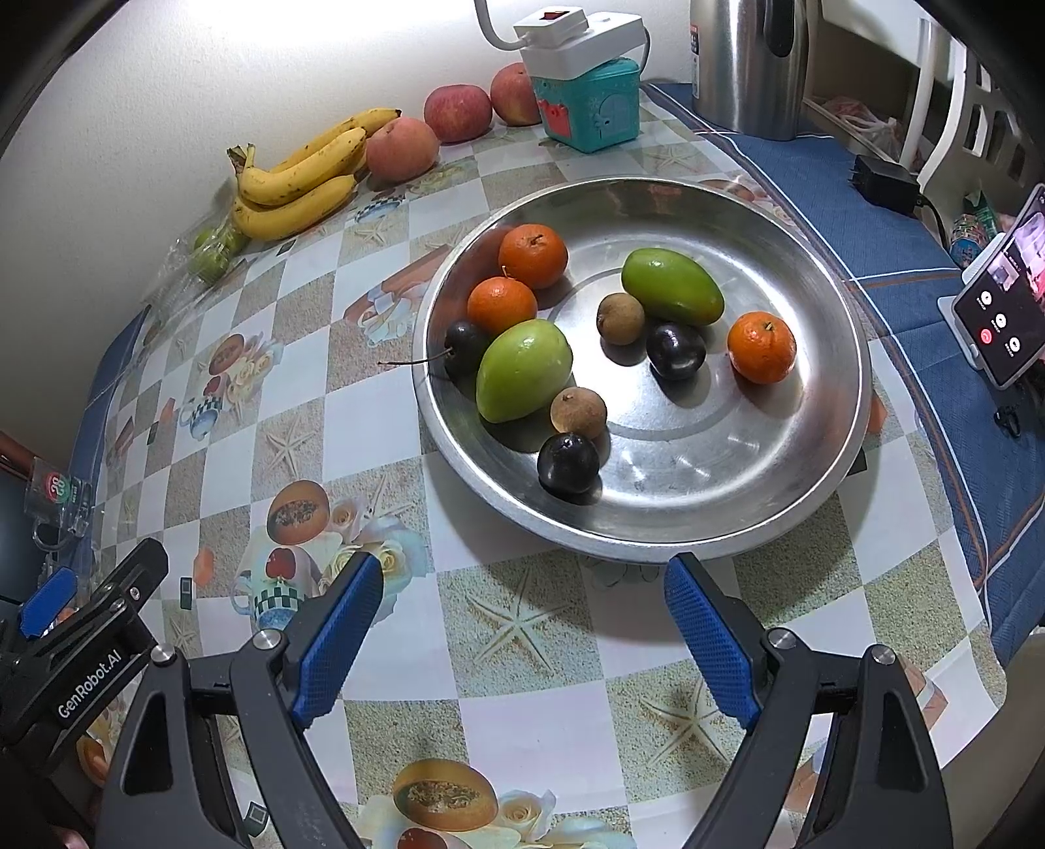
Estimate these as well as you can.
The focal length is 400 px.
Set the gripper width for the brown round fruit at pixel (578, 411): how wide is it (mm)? 25 mm
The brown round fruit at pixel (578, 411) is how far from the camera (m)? 0.171 m
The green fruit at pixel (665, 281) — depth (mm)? 178 mm
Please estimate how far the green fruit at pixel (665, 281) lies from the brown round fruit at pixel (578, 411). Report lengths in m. 0.082 m
